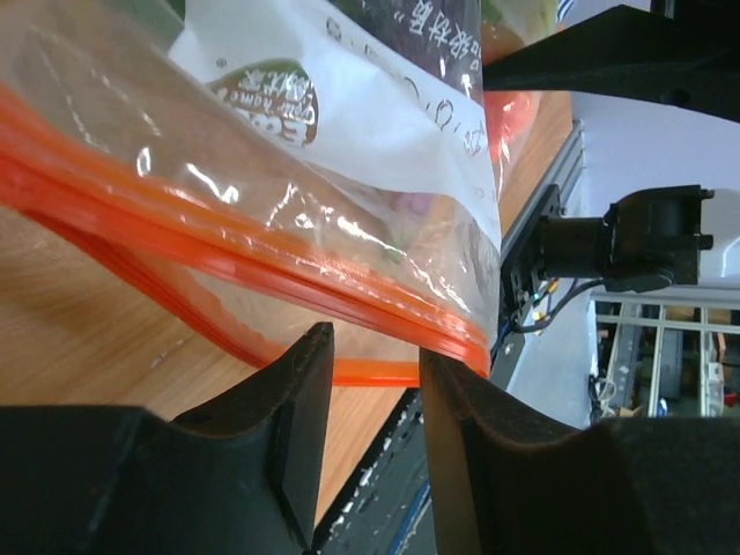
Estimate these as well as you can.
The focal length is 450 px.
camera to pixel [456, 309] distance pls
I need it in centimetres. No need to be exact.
13 centimetres.
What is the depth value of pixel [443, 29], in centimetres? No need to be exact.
14 centimetres.
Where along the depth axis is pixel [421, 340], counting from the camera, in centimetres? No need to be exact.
12 centimetres.
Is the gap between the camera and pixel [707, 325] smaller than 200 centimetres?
No.
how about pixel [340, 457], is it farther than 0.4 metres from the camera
No.
